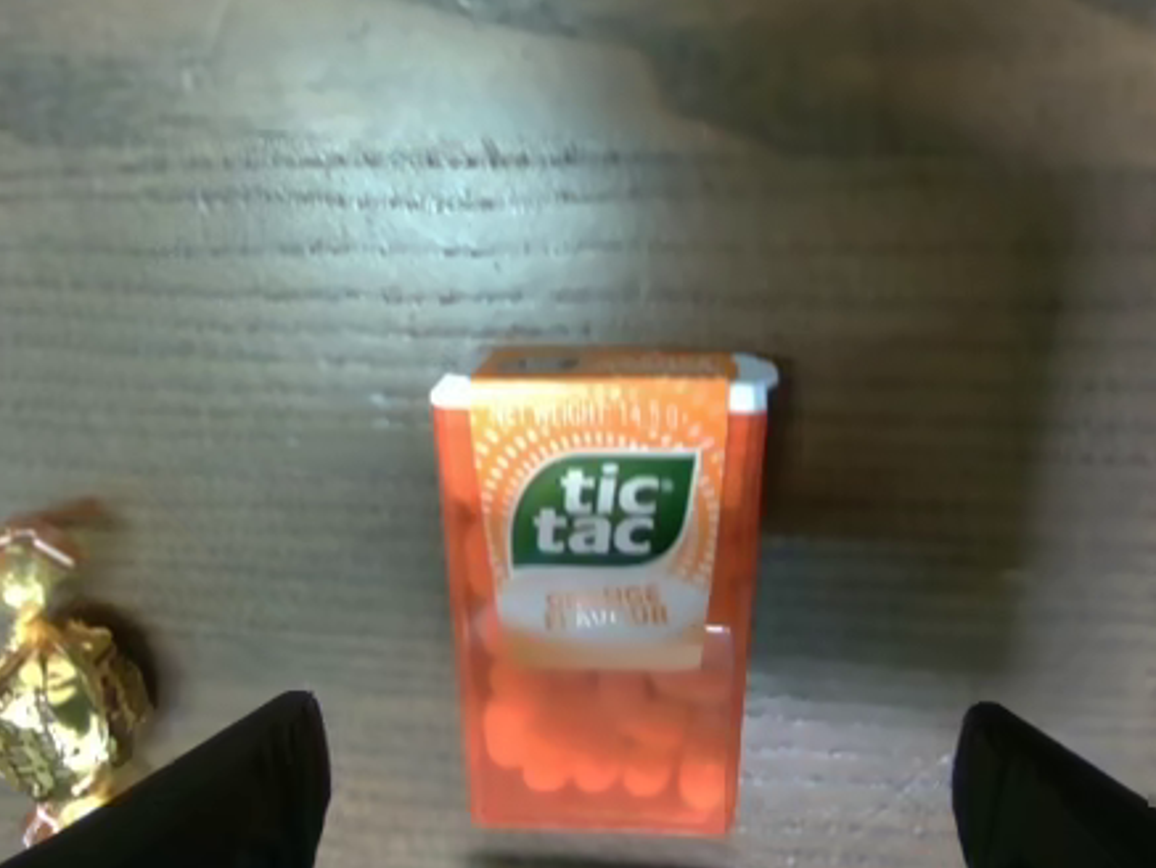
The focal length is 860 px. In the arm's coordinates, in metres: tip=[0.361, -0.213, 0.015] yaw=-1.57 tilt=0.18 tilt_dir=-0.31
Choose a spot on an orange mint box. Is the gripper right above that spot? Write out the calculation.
Orange mint box: pixel (596, 437)
Going straight down, the gripper lands at: (625, 689)
Offset right in the picture ≈ -0.003 m
Offset up in the picture ≈ 0.034 m
Picture right, in the arm's axes = (cos(yaw), sin(yaw)) = (cos(-1.57), sin(-1.57)) = (0.001, -1.000)
Picture up, in the arm's axes = (-sin(yaw), cos(yaw)) = (1.000, 0.001)
Move = offset right × picture right + offset up × picture up = -0.003 × (0.001, -1.000) + 0.034 × (1.000, 0.001) = (0.034, 0.003) m
New position = tip + move = (0.361, -0.213) + (0.034, 0.003) = (0.395, -0.210) m
Length of the move = √(0.034² + 0.003²) = 0.034 m
Lined up (within 0.02 m)? 0.034 ≥ 0.02, so no
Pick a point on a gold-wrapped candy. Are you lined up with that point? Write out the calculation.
Gold-wrapped candy: pixel (54, 702)
Going straight down, the gripper lands at: (625, 689)
Offset right in the picture ≈ -0.080 m
Offset up in the picture ≈ -0.006 m
Picture right, in the arm's axes = (cos(yaw), sin(yaw)) = (cos(-1.57), sin(-1.57)) = (0.001, -1.000)
Picture up, in the arm's axes = (-sin(yaw), cos(yaw)) = (1.000, 0.001)
Move = offset right × picture right + offset up × picture up = -0.080 × (0.001, -1.000) + (-0.006) × (1.000, 0.001) = (-0.006, 0.080) m
New position = tip + move = (0.361, -0.213) + (-0.006, 0.080) = (0.355, -0.133) m
Length of the move = √((-0.006)² + 0.080²) = 0.080 m
Lined up (within 0.02 m)? 0.080 ≥ 0.02, so no
